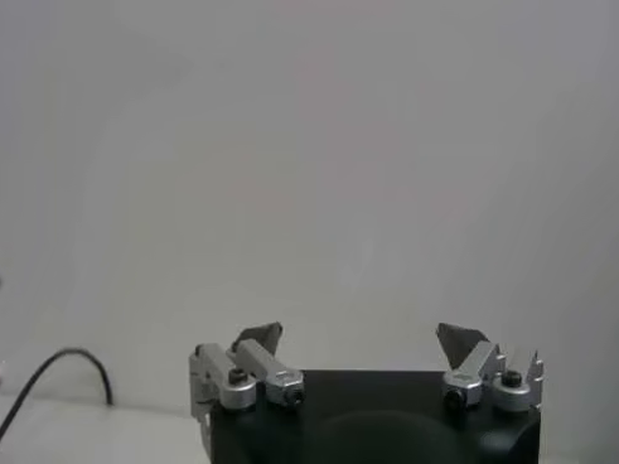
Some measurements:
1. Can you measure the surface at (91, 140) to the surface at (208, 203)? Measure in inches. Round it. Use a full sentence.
The surface at (91, 140) and the surface at (208, 203) sit about 7 inches from each other.
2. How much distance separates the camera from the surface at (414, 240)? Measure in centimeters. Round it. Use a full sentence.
From the viewpoint of this photo, the surface at (414, 240) is 49 centimeters away.
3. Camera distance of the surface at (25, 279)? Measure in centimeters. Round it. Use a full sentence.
In camera coordinates, the surface at (25, 279) has a depth of 60 centimeters.
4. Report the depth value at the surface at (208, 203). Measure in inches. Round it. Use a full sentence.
From the viewpoint of this photo, the surface at (208, 203) is 21 inches away.
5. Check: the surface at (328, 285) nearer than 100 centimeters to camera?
yes
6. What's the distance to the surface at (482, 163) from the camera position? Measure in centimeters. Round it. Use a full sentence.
The z-distance from the camera to the surface at (482, 163) is 47 centimeters.
